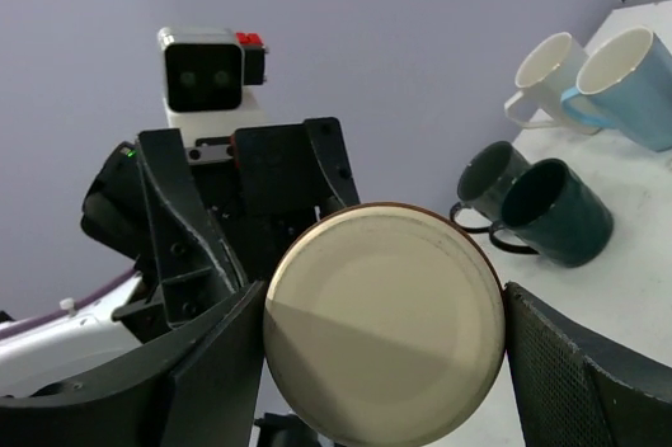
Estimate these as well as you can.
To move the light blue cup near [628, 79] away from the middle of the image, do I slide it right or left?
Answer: right
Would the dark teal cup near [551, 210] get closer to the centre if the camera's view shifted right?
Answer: yes
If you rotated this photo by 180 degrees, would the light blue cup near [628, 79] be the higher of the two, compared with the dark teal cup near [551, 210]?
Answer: no
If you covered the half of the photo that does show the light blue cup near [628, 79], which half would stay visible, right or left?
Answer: left
